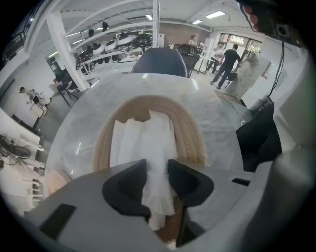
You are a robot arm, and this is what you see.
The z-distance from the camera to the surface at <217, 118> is 20.9 centimetres.
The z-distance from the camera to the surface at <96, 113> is 21.5 centimetres.
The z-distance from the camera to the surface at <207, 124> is 19.5 centimetres.
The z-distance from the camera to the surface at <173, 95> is 25.4 centimetres.
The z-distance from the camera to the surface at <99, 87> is 29.6 centimetres.
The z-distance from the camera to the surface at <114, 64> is 155.9 centimetres.
